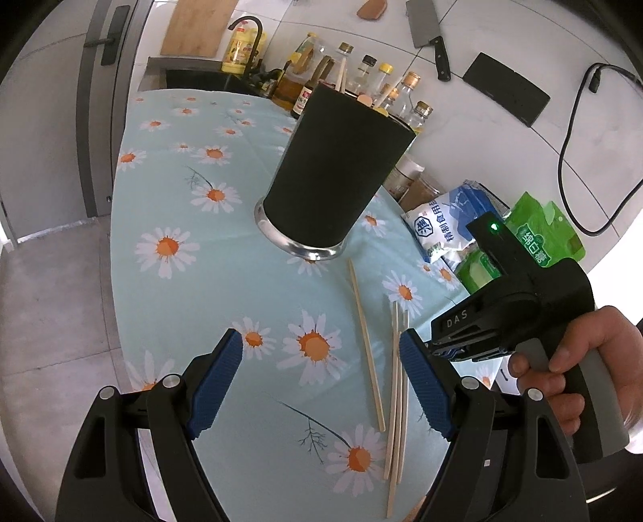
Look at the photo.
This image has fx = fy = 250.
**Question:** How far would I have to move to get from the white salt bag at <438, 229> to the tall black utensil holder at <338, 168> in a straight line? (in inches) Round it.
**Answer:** approx 11 inches

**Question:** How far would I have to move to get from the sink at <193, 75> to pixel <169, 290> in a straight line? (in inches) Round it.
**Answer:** approx 40 inches

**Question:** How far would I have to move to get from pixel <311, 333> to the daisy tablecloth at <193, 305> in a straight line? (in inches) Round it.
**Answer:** approx 4 inches

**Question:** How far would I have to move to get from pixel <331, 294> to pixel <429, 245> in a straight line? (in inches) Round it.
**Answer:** approx 9 inches

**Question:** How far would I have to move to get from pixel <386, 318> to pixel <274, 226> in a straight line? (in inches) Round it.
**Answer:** approx 6 inches

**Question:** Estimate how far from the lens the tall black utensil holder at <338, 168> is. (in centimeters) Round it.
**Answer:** Depth: 20 centimeters.

